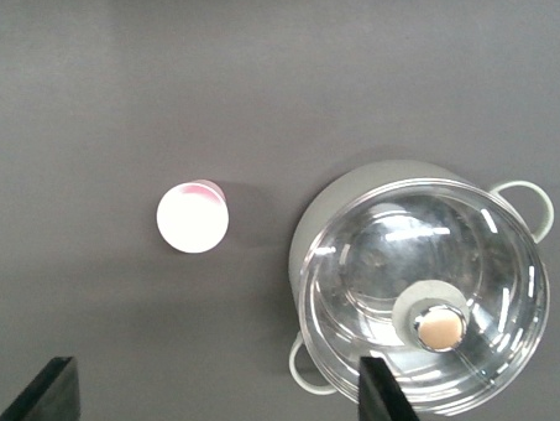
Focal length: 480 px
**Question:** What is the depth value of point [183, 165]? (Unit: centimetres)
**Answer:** 57.8cm

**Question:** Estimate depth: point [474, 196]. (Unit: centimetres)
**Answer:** 47.1cm

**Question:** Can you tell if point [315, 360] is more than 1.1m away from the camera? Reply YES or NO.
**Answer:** NO

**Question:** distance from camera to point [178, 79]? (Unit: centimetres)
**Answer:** 55.7cm

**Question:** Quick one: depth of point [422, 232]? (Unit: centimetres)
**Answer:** 57.5cm

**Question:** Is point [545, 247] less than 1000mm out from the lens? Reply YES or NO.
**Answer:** YES

